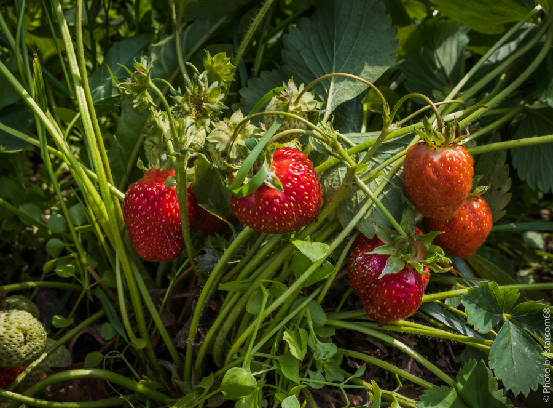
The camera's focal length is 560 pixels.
grip width for the strawberry stem at pixel (396,344):
0.3 cm
breadth of the curved stem at pixel (205,295):
0.3 cm
the strawberry at pixel (437,175) real width:
2.8 cm
longest side of the ripe red strawberry at pixel (286,202):
3.5 cm
